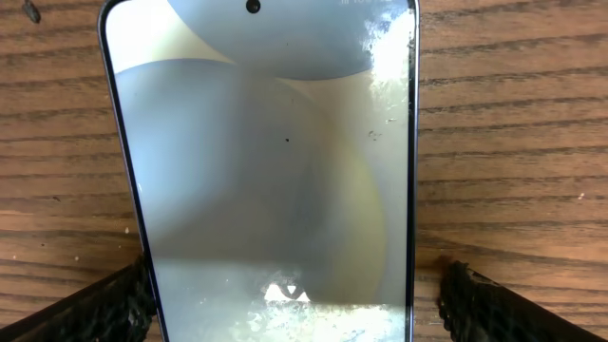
Q1. How far left or right should I steer the arm to line up with the phone @ 266,151?
A1. 0.4 in to the left or so.

Q2. How far forward must the end effector still travel before its fingertips come level with the phone @ 266,151?
A2. Roughly 0.3 in ahead of the tips.

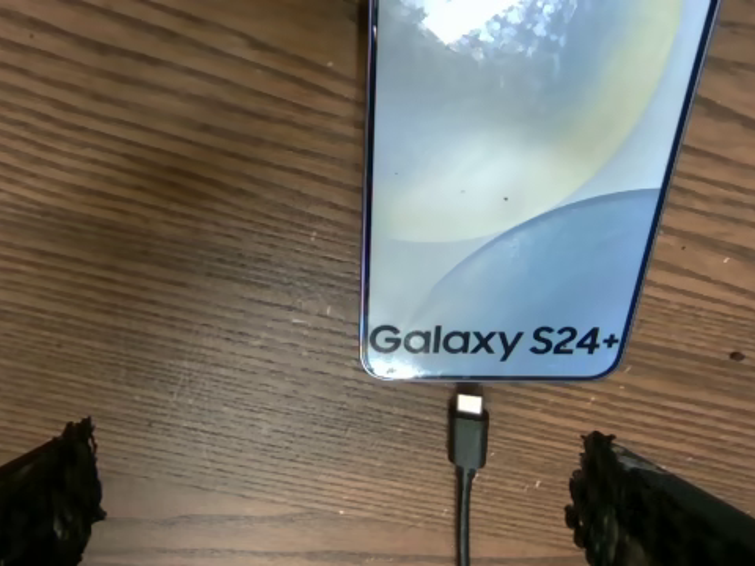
Q3. How far left or right should I steer the arm to line up with the phone @ 530,173?
A3. 1.8 in to the right or so.

Q4. How far forward must the end effector still travel before its fingertips come level with the phone @ 530,173?
A4. Roughly 2.1 in ahead of the tips.

